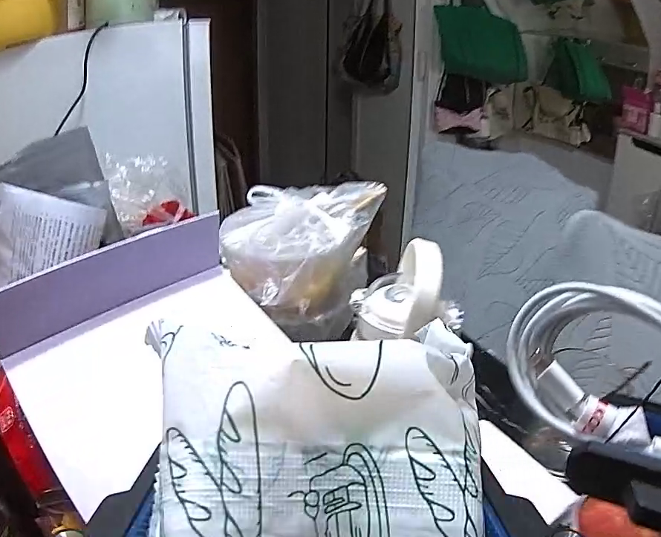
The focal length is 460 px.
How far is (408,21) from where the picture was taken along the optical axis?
165.8 cm

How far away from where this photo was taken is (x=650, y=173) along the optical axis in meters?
1.23

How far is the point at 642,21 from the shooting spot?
1201mm

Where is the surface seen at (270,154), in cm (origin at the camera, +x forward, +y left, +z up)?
(347.2, 45.6, 89.8)

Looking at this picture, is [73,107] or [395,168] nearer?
[73,107]

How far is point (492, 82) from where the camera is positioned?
169.1 cm

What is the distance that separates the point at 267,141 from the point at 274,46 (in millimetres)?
761

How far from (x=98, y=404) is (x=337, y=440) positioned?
234 mm

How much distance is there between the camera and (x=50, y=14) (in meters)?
0.59

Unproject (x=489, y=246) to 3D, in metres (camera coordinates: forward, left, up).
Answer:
(0.774, -0.280, 0.044)

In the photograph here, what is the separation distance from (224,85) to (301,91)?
63.8 centimetres

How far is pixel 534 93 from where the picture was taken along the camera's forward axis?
6.355 ft

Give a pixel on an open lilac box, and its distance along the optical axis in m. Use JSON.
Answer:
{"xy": [108, 302], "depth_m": 0.308}

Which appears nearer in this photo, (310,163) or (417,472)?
(417,472)

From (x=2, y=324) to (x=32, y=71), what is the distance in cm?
59.7

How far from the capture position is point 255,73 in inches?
127.14

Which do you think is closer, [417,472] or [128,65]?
[417,472]

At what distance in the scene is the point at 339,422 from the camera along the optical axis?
0.284 feet

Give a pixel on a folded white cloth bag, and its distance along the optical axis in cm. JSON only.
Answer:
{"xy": [318, 465], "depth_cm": 8.3}

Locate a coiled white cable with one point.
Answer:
[622,368]
